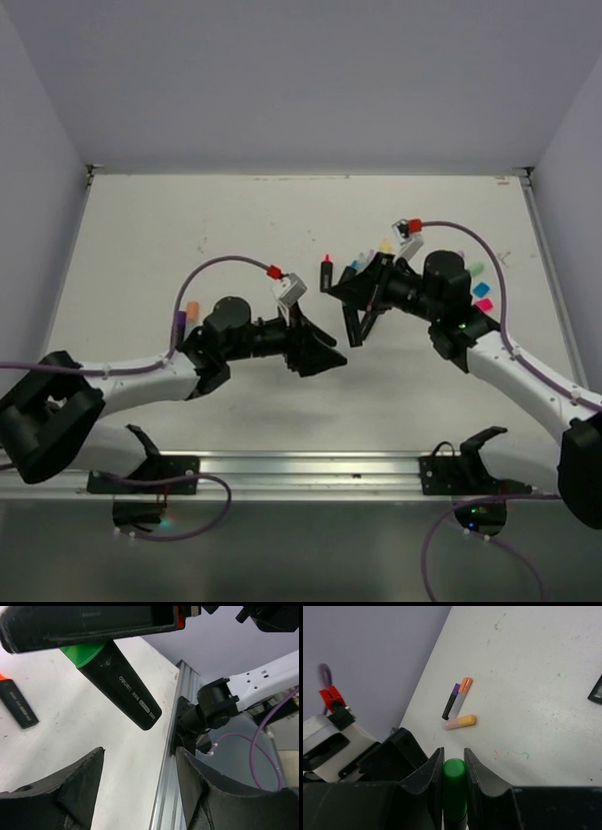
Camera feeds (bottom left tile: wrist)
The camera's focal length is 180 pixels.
Q1. The gripper needs to line up with the orange-ended black pen located at x=16, y=701; what side-to-side move does that take, in cm? Tell me briefly.
A1. Looks like 18.0cm to the left.

Q2. Along the approach direction, how far must the gripper still advance to reach the orange-ended black pen located at x=16, y=701, in cm? Tell me briefly.
A2. Looks like 10.6cm.

